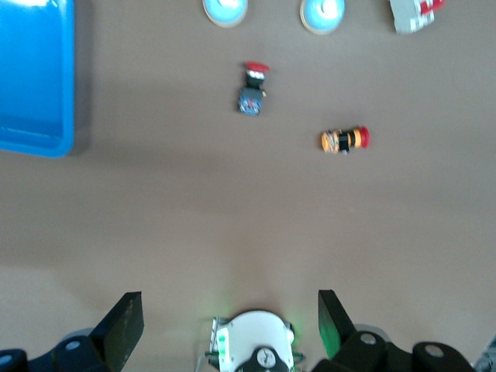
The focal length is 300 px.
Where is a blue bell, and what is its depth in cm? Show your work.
Location: (321, 15)
Endpoints: (301, 17), (342, 17)
Apparent size = 342 - 301 = 41 px
Physical size ≈ 6.1 cm
Distance from the camera = focal length * physical size / apparent size = 300 * 6.1 / 41 = 44.6 cm
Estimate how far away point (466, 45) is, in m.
0.498
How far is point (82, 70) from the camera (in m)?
0.460
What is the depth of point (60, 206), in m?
0.549
